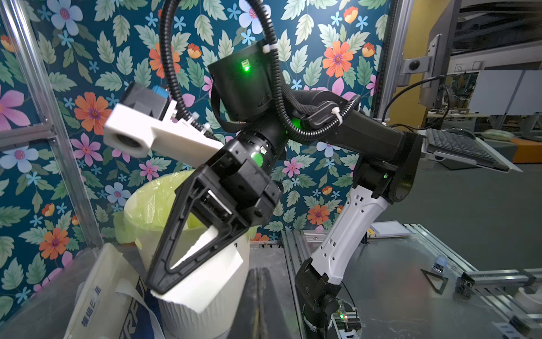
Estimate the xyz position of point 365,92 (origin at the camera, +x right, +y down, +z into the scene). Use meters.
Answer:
(0.328, -0.233, 0.599)

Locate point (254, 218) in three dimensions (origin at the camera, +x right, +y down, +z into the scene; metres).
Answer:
(-0.006, 0.038, 0.162)

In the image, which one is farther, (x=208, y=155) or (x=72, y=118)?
(x=72, y=118)

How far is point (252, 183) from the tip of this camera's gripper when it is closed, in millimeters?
73

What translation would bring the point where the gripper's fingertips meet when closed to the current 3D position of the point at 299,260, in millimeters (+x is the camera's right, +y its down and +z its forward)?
(127, 236, 548)

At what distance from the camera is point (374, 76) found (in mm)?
585

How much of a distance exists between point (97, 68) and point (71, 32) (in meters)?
0.095

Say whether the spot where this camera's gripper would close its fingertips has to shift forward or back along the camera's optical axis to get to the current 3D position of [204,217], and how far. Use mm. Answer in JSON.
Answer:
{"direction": "forward", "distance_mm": 70}

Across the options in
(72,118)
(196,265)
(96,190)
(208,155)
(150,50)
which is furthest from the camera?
(96,190)

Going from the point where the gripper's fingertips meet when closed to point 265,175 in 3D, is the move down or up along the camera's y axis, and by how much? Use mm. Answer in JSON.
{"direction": "up", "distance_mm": 47}

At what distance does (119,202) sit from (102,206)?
0.207 feet

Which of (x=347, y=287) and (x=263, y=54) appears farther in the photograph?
(x=347, y=287)

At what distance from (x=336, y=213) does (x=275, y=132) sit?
0.632 m

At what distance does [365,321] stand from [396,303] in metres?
0.115

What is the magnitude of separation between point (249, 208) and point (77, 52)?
71.5 centimetres

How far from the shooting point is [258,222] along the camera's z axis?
0.540 feet

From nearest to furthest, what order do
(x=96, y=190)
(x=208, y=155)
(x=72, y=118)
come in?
(x=208, y=155), (x=72, y=118), (x=96, y=190)

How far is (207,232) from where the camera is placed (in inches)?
6.43

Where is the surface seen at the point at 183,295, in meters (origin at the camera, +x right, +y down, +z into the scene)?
(-0.059, 0.089, 0.144)

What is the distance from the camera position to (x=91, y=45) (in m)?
0.527

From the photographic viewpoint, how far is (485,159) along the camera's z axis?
47.8 centimetres

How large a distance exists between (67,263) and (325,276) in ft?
2.649

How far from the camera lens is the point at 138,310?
324mm

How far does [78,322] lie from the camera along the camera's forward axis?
0.219 m

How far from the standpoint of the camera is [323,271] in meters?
0.390

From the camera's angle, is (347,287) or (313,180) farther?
(313,180)

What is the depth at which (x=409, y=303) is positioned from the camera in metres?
0.517
